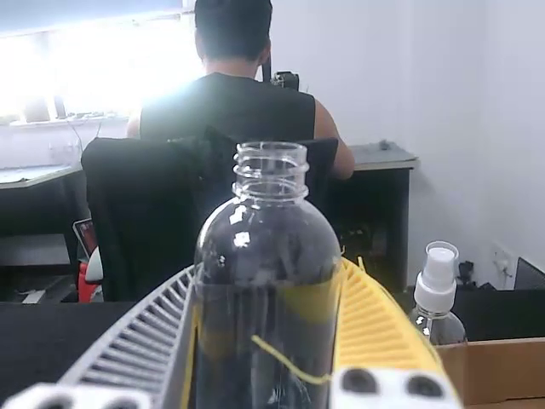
The camera is separated from the open bottle at (267, 281) by 9.8cm.
The surface at (296, 385) has a depth from the camera of 10.2cm.
From where the picture was taken, the surface at (406, 109) is about 175.1cm away.
The camera sees the surface at (504, 227) at a depth of 128.6cm.
Out of the surface at (109, 313) and the surface at (46, 113), the one further from the camera is the surface at (46, 113).
Seen from the camera, the surface at (474, 397) lies at a depth of 28.3cm.
The z-distance from the camera to the surface at (26, 318) is 47.6cm.
